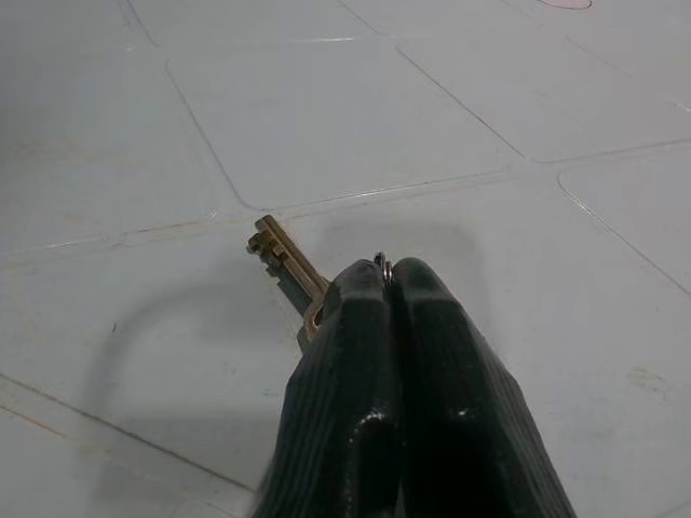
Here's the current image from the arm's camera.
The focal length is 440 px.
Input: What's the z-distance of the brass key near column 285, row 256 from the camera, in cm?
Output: About 12.2 cm from the camera.
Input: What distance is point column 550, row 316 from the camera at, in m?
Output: It's about 0.121 m away.
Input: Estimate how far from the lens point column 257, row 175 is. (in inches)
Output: The camera is 5.8 in from point column 257, row 175.
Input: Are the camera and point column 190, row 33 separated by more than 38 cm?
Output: No
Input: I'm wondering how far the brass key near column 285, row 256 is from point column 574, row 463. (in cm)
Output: roughly 8.5 cm
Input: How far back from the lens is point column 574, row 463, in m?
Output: Its depth is about 0.095 m.
